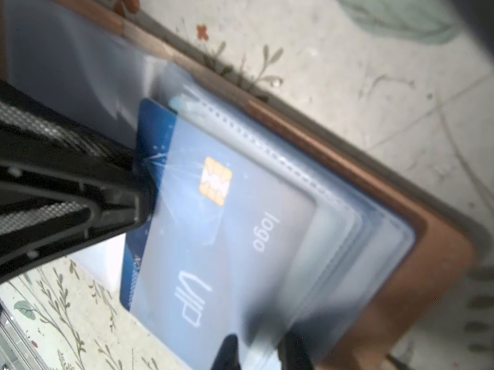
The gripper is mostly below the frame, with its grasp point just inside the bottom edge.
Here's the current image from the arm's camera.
Is the thin blue plastic VIP card located at (209, 257) right of the gripper or left of it?
[A] left
[B] right
-> [A] left
What is the depth value of the thin blue plastic VIP card located at (209, 257)?
[A] 9.7 cm
[B] 20.6 cm
-> [A] 9.7 cm
Determine the vertical component, in the gripper camera image, of the thin blue plastic VIP card located at (209, 257)'s offset from the gripper's pointing line.
[A] 2.3 cm up
[B] 2.3 cm down
-> [A] 2.3 cm up
